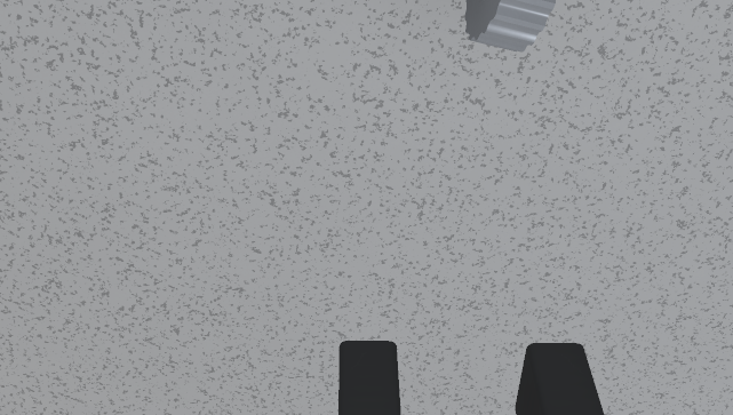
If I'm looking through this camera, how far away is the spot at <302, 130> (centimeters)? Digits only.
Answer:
29.1
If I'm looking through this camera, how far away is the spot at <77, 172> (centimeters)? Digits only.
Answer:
29.8
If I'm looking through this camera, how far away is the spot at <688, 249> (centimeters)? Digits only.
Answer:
33.1
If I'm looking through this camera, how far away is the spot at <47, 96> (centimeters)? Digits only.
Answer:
27.9
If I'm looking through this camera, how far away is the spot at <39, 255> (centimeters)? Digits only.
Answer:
32.2
